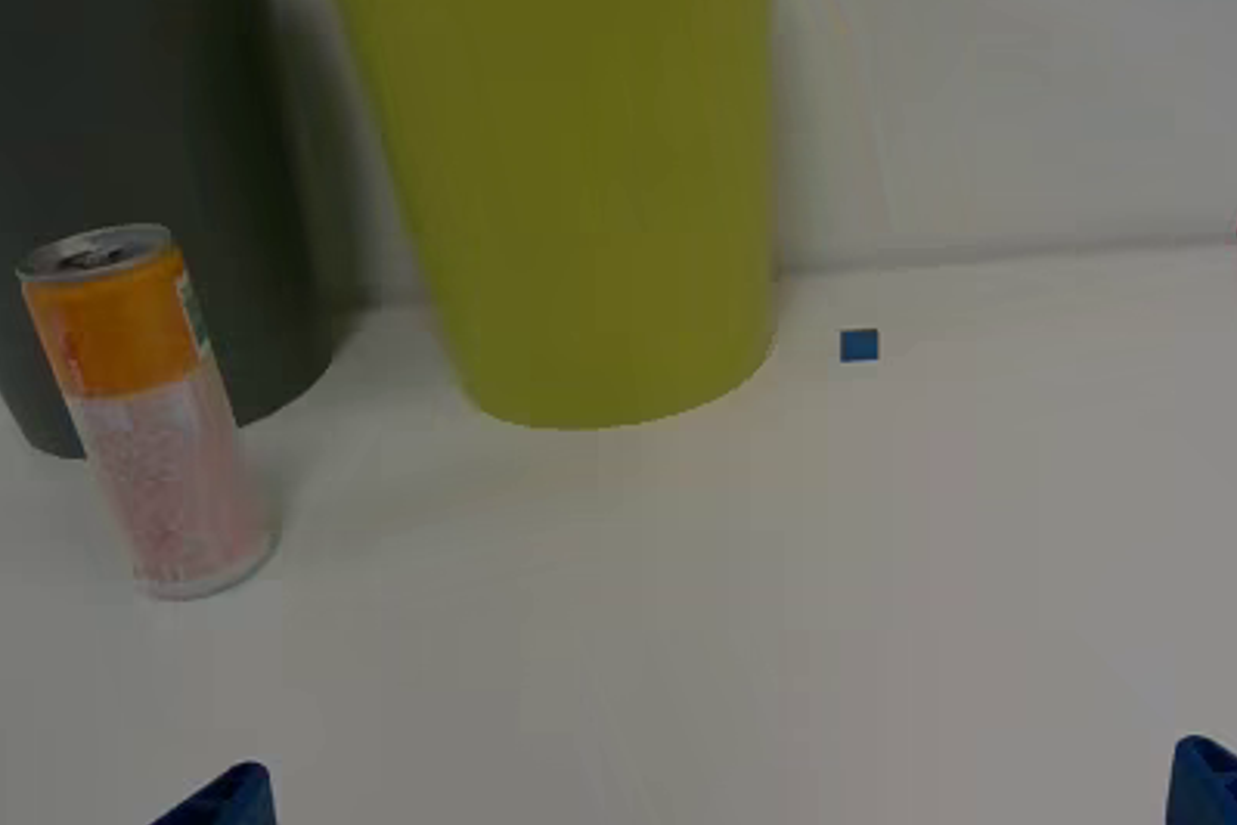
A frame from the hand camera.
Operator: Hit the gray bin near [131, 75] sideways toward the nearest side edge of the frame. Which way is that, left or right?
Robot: Left.
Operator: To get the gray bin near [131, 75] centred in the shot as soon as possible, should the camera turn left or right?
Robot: Left.
